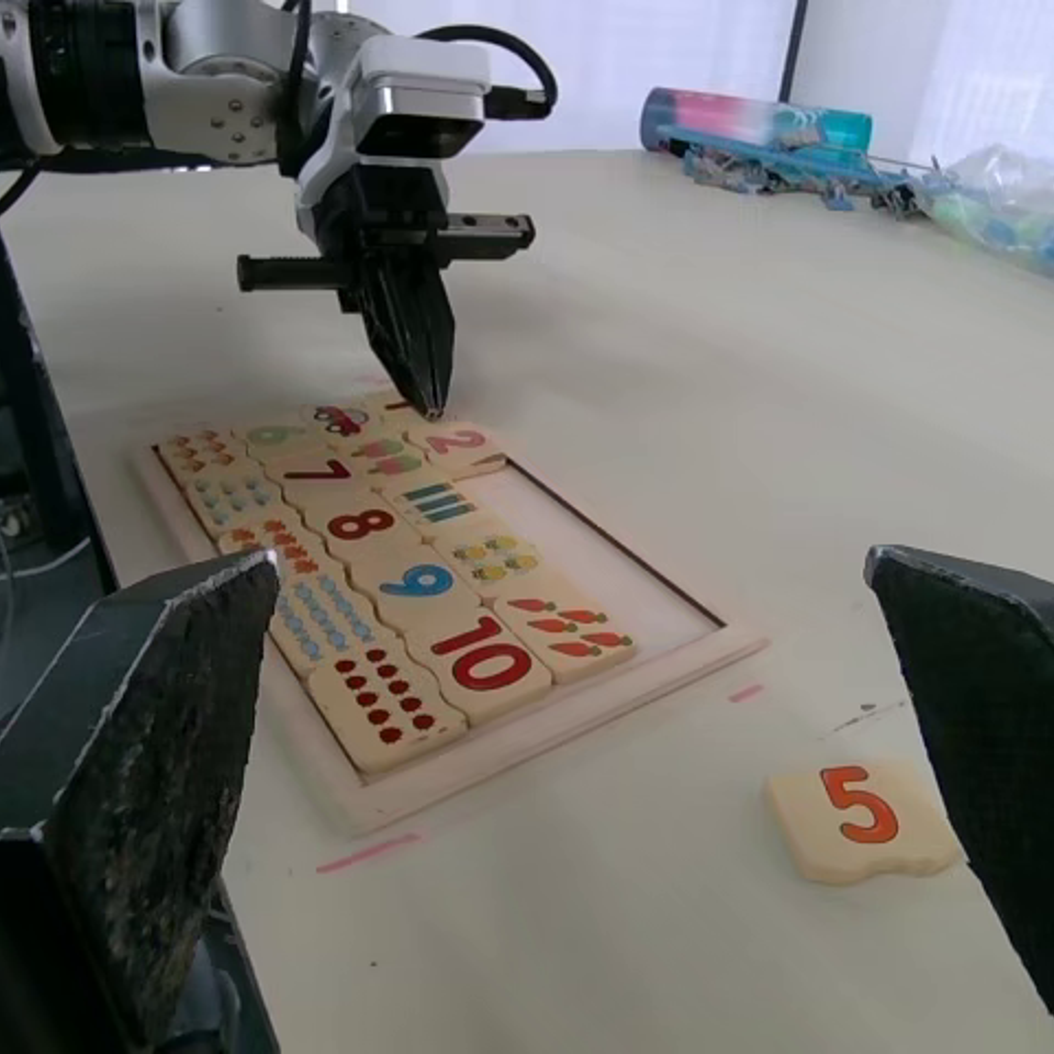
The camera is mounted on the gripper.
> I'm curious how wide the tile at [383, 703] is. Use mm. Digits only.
28
